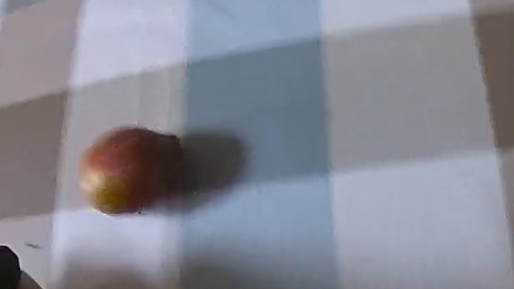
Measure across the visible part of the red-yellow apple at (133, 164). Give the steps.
True span ≈ 3.4 cm
Endpoints: (133, 127), (133, 212)
Apparent span = 212 - 127 = 85 px
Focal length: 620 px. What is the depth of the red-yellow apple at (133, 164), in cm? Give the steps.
Depth = focal length · true span / apparent span = 620 · 3.4 / 85 = 24.8 cm
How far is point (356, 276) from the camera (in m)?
0.230
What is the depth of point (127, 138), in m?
0.235
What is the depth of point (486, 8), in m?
0.255
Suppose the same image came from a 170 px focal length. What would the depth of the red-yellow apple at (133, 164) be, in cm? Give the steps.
Depth = focal length · true span / apparent span = 170 · 3.4 / 85 = 6.8 cm
